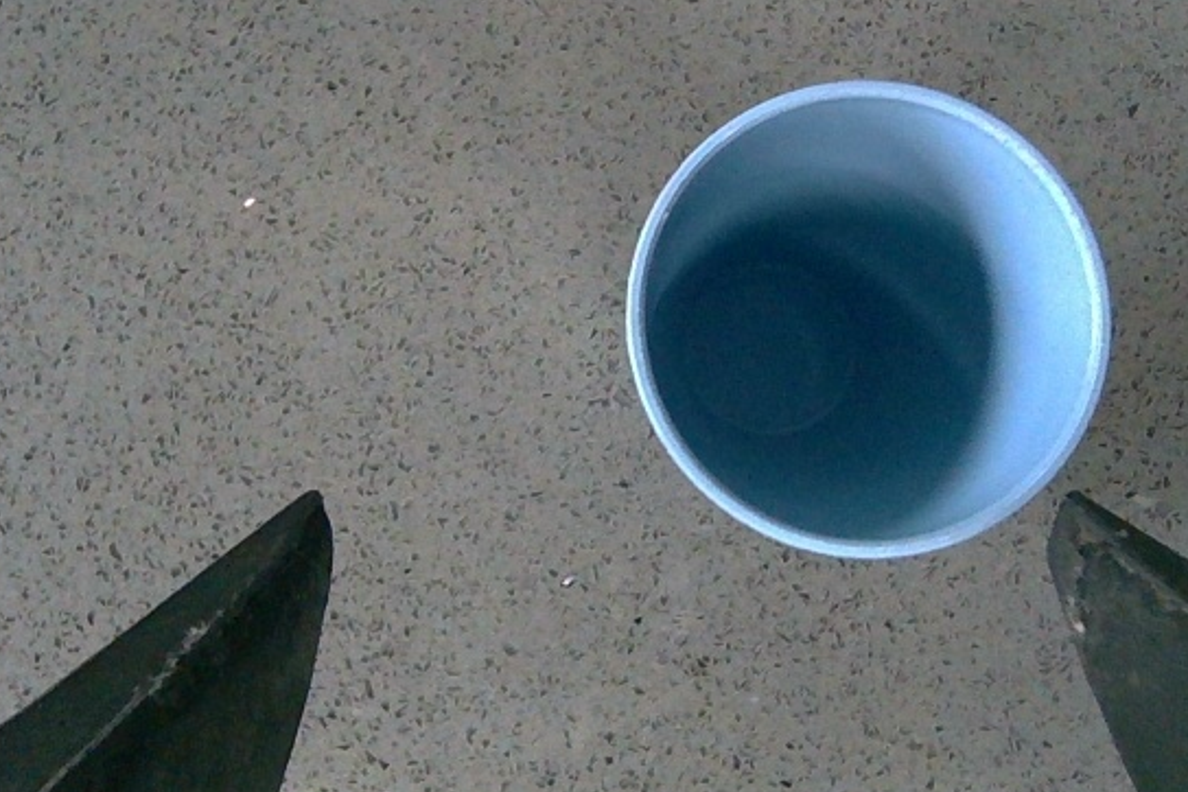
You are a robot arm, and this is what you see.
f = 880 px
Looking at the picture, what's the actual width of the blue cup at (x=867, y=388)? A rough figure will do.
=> 78 mm.
